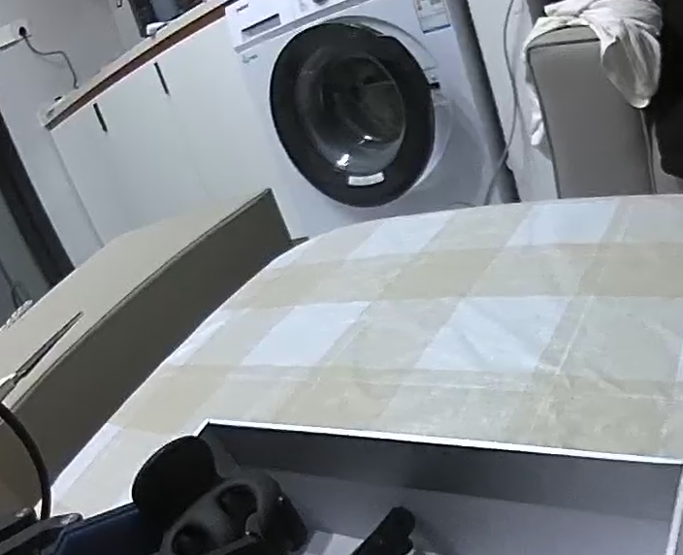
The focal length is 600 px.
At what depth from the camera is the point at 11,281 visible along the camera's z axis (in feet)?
6.963

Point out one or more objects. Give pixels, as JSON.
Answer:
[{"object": "grey open box", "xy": [657, 532]}]

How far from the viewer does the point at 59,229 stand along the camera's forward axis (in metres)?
2.269

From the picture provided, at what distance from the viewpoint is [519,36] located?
116.1 centimetres

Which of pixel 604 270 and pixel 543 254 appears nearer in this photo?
pixel 604 270

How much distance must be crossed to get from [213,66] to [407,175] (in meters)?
0.725

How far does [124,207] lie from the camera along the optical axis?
2.212 m

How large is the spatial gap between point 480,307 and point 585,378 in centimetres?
10.5

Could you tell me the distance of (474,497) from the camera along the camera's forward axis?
0.561 ft

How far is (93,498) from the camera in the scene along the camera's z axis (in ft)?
1.137

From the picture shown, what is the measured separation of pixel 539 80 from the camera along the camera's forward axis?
0.969 meters

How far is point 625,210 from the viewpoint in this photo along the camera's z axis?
413 millimetres

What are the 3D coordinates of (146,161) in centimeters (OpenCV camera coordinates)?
(-69.7, -43.1, 201.9)

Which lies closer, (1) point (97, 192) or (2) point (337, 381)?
(2) point (337, 381)

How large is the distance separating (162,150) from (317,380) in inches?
69.75

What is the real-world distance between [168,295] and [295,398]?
273 millimetres

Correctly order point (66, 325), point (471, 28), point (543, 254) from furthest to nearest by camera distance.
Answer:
point (471, 28) → point (66, 325) → point (543, 254)

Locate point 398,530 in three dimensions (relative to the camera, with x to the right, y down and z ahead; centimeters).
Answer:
(1.8, 8.6, 19.1)
